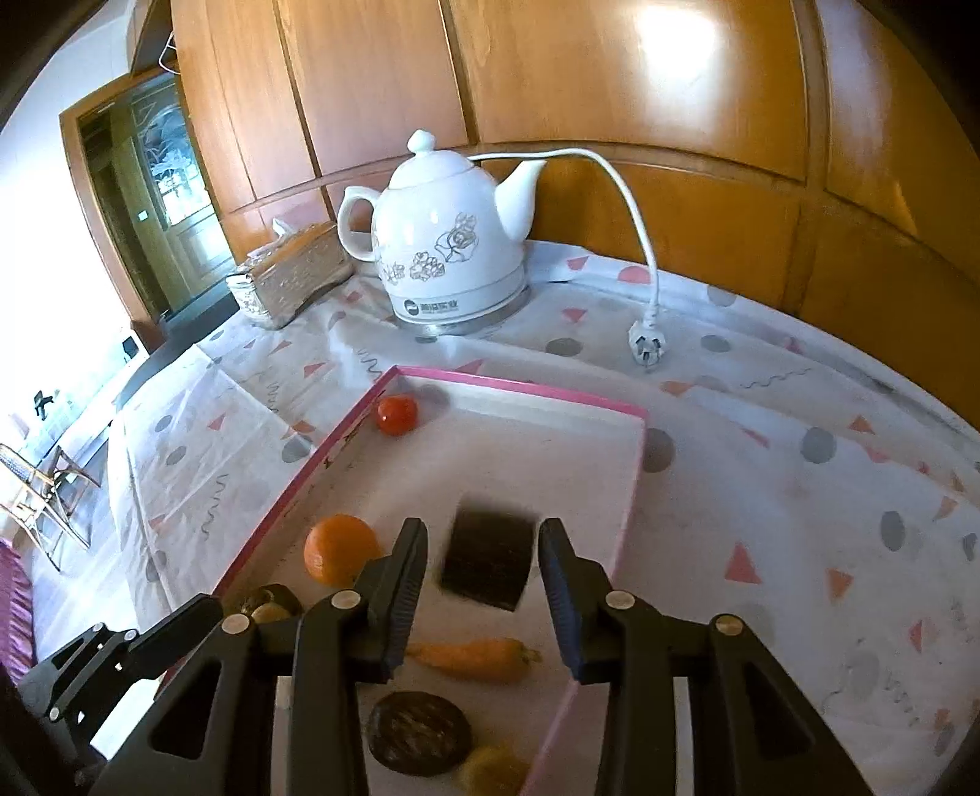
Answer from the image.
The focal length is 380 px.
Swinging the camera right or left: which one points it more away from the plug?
left
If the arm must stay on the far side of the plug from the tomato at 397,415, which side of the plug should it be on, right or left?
right
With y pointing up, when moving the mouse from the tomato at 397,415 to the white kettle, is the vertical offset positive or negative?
positive
